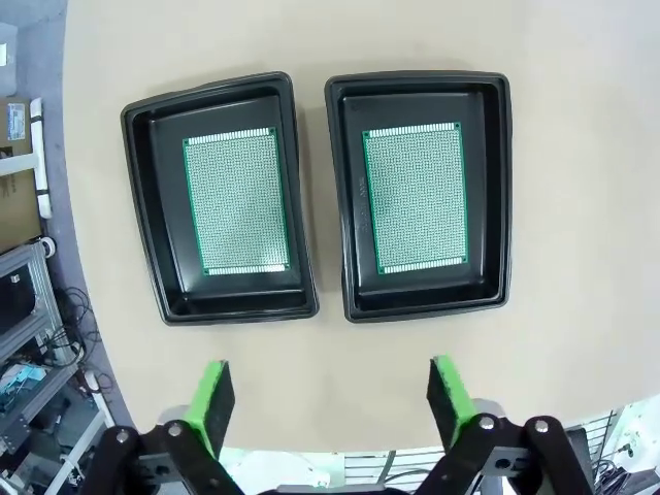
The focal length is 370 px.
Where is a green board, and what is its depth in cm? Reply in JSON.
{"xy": [416, 167], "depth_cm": 28.3}
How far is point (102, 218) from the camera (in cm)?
30.5
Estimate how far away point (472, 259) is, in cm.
30.7
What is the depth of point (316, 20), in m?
0.251
